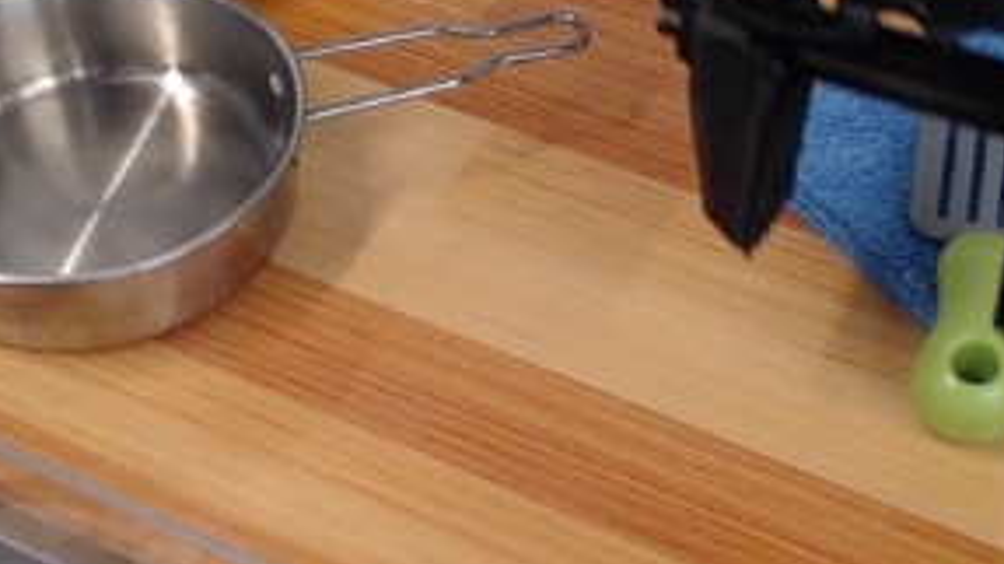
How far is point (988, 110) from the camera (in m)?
0.373
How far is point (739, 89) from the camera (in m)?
0.383
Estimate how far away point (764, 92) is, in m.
0.382
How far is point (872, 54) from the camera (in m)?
0.377
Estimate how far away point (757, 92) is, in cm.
38.1
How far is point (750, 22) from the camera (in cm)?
37.7
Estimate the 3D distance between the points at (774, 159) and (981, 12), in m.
0.063
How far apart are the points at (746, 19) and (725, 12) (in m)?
0.004
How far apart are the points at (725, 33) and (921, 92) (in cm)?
3.6
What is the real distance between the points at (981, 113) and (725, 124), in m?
0.046
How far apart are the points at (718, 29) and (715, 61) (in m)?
0.007
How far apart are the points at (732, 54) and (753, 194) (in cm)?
3.3
